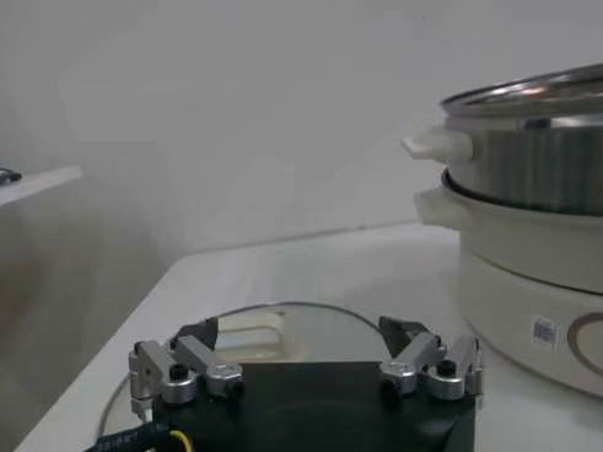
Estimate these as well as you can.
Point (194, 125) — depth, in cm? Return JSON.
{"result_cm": 69.6}

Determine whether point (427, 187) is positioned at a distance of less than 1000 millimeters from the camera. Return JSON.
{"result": true}

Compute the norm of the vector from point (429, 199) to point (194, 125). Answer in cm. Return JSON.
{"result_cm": 45.7}

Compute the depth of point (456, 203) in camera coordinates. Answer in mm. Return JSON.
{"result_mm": 355}

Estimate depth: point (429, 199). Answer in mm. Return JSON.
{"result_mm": 395}

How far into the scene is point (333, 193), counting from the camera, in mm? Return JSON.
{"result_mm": 720}

